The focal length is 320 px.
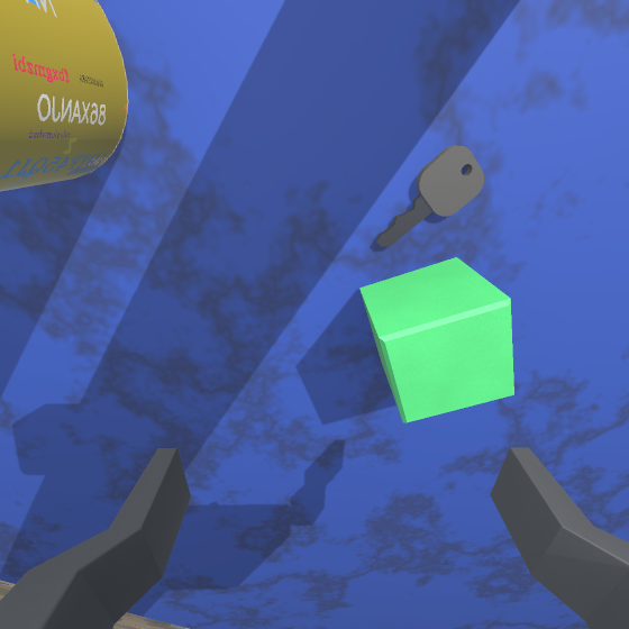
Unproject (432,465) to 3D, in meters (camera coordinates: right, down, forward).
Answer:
(0.076, 0.097, 0.204)

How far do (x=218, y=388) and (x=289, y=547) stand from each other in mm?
165

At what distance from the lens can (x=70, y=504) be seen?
0.692ft

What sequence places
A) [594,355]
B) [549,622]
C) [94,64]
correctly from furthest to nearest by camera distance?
[549,622] → [594,355] → [94,64]

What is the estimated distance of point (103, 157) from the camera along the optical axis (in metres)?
0.11

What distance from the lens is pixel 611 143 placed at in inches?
4.63

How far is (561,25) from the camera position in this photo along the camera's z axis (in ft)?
0.33

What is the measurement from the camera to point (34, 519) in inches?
8.56

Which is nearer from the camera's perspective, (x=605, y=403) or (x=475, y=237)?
(x=475, y=237)

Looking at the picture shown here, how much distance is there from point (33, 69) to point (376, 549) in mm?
321

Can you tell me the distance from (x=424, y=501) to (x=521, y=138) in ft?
0.73

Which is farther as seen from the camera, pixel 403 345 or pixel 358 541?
pixel 358 541

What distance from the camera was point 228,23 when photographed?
98mm

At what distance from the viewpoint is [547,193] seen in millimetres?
126

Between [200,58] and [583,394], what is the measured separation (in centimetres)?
23.9

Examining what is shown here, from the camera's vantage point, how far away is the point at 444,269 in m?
0.13

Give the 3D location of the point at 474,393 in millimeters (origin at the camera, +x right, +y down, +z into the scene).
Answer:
(59, 29, 118)
